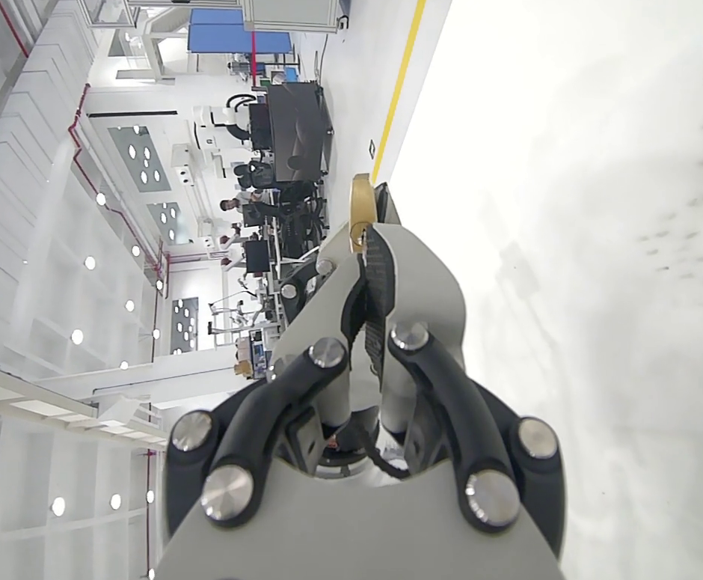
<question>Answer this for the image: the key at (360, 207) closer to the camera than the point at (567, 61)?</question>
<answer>Yes.</answer>
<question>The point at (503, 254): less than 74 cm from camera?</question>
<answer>Yes.</answer>
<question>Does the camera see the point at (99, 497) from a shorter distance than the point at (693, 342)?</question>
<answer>No.</answer>
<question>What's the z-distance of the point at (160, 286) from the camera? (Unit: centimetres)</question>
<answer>About 640.1 cm.</answer>
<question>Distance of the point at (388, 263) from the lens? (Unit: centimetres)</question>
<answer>About 11.0 cm.</answer>
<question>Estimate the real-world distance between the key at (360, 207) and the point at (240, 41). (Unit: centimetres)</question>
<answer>About 497.1 cm.</answer>
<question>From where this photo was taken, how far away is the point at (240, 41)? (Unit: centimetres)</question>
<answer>About 391.8 cm.</answer>
